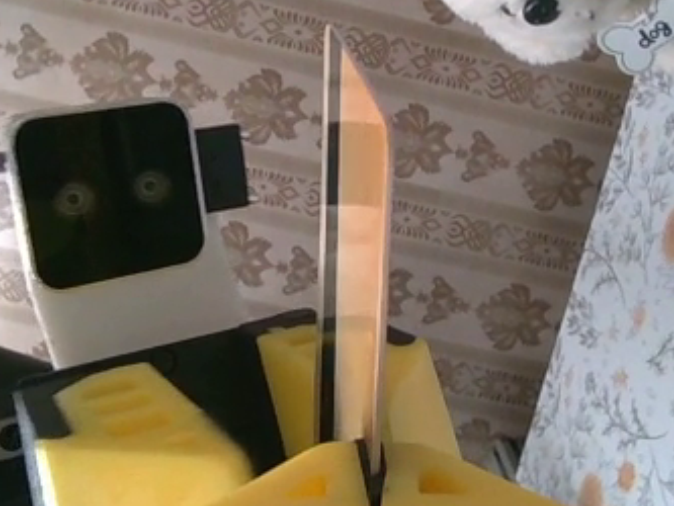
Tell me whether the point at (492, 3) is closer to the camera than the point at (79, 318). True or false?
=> false
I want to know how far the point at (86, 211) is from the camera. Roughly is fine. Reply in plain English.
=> Its depth is about 19 cm.
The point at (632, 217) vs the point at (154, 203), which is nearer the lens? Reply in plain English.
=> I'd say the point at (154, 203).
